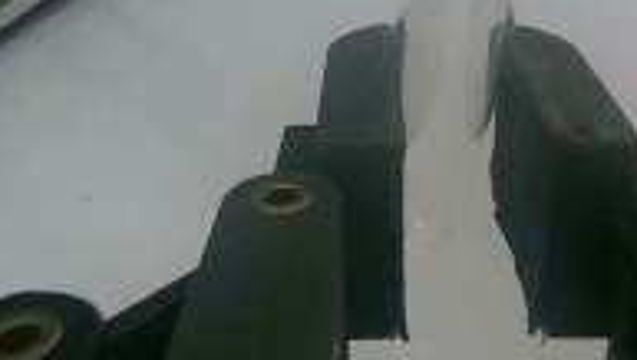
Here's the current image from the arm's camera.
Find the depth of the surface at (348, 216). 3 inches
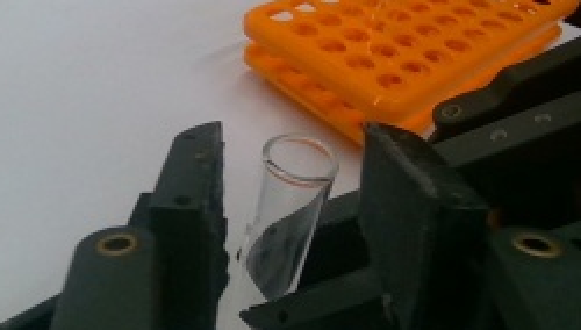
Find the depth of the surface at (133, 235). 3 inches
